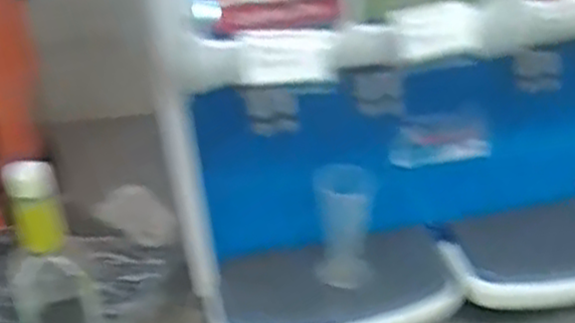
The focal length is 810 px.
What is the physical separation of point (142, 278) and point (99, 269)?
0.175ft

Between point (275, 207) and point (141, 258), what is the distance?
0.563ft

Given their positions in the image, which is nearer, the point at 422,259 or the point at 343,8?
the point at 343,8

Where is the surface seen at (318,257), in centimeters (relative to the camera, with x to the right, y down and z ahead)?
(3.3, 10.3, 87.0)

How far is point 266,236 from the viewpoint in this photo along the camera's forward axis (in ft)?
2.825

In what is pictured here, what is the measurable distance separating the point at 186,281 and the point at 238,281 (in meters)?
0.082

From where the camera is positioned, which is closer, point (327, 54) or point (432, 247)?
point (327, 54)

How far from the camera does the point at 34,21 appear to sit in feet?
4.025

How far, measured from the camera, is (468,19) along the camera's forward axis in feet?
2.189

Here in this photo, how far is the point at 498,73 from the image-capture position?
32.07 inches

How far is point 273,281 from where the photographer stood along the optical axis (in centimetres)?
86.9

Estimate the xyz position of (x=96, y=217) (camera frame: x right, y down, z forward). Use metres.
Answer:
(-0.223, 0.066, 0.941)

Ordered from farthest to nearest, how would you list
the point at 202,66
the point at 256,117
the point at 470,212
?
1. the point at 470,212
2. the point at 256,117
3. the point at 202,66

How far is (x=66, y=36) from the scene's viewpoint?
1.335 metres

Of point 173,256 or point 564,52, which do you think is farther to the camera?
point 173,256

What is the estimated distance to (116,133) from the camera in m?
1.300

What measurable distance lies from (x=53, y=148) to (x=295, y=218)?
56.7cm

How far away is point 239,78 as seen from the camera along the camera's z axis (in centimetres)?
64.2

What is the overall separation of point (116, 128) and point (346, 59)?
0.728 meters

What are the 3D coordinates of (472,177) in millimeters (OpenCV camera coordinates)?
(209, 18, 904)

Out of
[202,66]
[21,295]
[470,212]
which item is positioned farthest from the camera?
[470,212]

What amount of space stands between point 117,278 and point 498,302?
16.25 inches

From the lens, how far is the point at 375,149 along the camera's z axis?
2.762 ft
